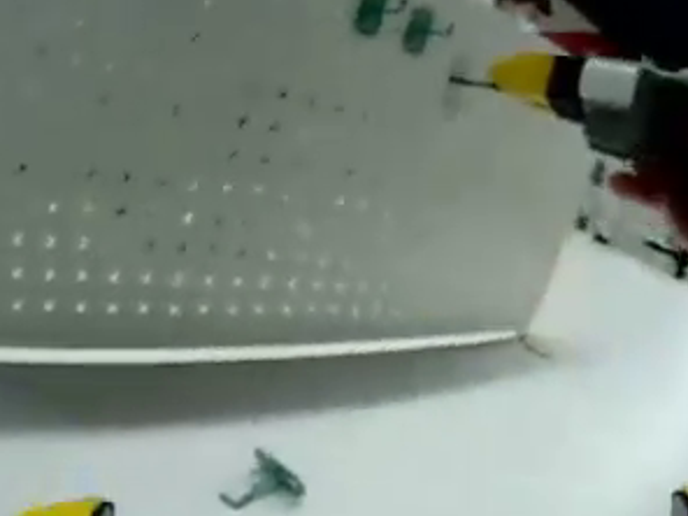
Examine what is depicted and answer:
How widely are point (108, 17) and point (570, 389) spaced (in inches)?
23.43

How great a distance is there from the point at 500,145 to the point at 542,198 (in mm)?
115

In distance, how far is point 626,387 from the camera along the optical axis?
0.579m

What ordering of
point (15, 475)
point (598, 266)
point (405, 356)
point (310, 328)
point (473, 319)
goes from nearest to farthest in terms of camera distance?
point (15, 475) < point (310, 328) < point (405, 356) < point (473, 319) < point (598, 266)

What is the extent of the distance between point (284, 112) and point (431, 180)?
0.165 m

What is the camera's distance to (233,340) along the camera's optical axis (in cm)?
42.3

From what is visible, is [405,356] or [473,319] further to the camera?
[473,319]

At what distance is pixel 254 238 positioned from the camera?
0.395 m

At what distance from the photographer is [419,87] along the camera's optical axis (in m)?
0.411

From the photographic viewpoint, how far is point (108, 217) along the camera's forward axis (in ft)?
1.071

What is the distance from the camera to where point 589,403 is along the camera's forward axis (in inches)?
20.19

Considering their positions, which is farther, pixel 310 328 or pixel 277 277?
pixel 310 328

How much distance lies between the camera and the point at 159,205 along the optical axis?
0.343 metres

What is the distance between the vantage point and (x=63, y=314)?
13.16 inches

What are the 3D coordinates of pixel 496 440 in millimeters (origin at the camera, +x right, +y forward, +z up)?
(134, 407, -164)

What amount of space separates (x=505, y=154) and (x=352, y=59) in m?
0.216

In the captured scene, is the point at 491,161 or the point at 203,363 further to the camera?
the point at 491,161

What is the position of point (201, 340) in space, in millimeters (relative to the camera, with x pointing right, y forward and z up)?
(-123, 407, -69)

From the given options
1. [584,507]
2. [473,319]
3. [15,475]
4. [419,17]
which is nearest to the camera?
[15,475]

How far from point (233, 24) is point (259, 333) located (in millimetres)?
260

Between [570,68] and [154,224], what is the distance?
0.962 ft

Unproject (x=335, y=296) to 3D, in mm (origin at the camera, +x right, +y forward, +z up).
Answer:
(-8, 462, -36)

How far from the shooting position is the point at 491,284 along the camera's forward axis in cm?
57.6
